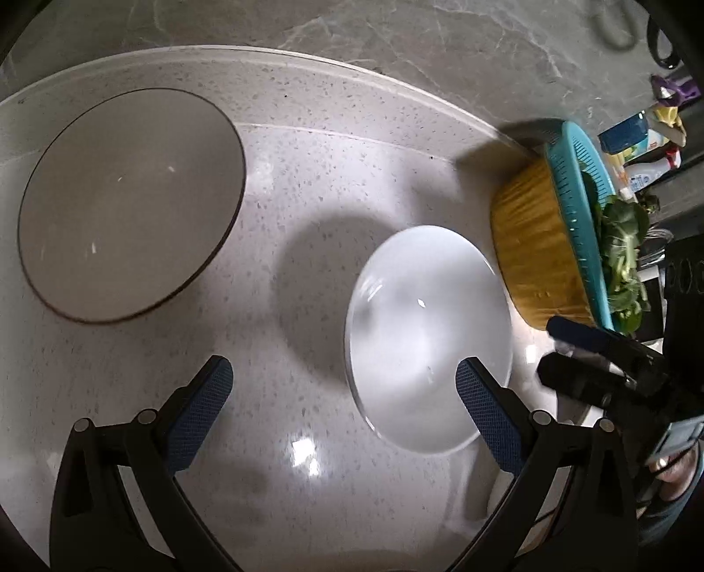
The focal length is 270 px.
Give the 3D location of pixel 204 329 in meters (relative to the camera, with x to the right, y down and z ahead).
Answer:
(-0.068, 0.022, 0.118)

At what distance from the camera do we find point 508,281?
0.916ft

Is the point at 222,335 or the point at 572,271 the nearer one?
the point at 222,335

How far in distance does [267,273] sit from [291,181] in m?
0.060

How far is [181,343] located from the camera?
111 mm

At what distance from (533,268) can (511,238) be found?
44mm

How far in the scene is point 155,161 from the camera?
0.389ft

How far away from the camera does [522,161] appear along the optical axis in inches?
11.17

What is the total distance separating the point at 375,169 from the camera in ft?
0.621

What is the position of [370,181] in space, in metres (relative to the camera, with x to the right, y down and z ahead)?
(0.018, -0.073, 0.184)

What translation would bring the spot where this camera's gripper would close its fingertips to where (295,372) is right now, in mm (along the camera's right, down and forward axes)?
(-26, 11, 3)

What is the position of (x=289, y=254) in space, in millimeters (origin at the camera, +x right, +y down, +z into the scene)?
(-30, -16, 146)

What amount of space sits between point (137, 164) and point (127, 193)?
0.066 ft

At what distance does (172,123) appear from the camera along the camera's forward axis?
120mm

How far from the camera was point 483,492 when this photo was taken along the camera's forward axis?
0.175 meters

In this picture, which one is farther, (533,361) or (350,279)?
(533,361)

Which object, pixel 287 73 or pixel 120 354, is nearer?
pixel 120 354

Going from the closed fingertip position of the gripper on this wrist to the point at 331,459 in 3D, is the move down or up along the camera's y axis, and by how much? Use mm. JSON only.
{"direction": "down", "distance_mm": 63}

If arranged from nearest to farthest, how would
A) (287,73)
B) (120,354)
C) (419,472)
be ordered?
(120,354)
(287,73)
(419,472)

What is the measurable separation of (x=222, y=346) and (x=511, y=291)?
0.990 feet

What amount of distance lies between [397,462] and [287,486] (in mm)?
72

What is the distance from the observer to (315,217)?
158mm

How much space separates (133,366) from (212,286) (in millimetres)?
59

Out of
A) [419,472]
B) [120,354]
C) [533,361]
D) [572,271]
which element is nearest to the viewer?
[120,354]

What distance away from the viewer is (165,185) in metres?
0.120

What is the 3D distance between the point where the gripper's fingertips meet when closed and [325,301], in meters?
0.033

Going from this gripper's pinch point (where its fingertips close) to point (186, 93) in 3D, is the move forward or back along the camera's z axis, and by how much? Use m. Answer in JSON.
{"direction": "back", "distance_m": 0.026}
